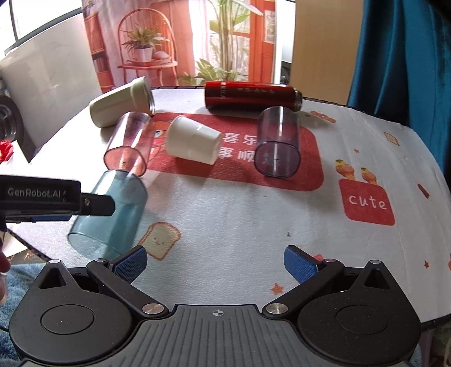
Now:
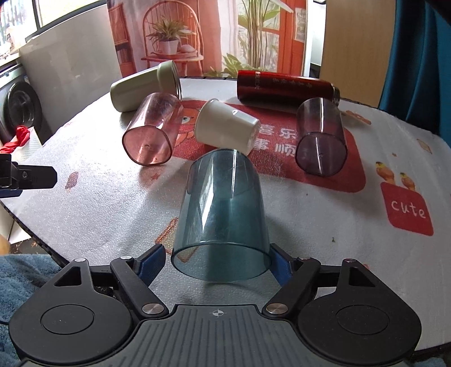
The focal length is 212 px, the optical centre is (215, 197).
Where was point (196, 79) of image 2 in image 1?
[169, 89]
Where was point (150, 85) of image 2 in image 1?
[125, 102]
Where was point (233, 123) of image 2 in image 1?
[197, 138]
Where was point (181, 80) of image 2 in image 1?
[154, 91]
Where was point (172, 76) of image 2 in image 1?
[145, 93]
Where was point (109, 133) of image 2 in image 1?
[91, 148]
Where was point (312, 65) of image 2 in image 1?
[284, 63]
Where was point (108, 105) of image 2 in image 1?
[87, 121]
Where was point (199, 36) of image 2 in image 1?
[173, 43]
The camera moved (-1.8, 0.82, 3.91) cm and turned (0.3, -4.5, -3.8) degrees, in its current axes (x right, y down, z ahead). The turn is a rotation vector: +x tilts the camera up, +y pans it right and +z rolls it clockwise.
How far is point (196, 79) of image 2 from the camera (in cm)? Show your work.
Match in image 1: (169, 89)
Lens distortion: too large to triangulate
Depth: about 49.1 cm
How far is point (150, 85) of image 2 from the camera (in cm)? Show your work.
Match in image 1: (125, 102)
Lens distortion: too large to triangulate
Depth: about 33.5 cm
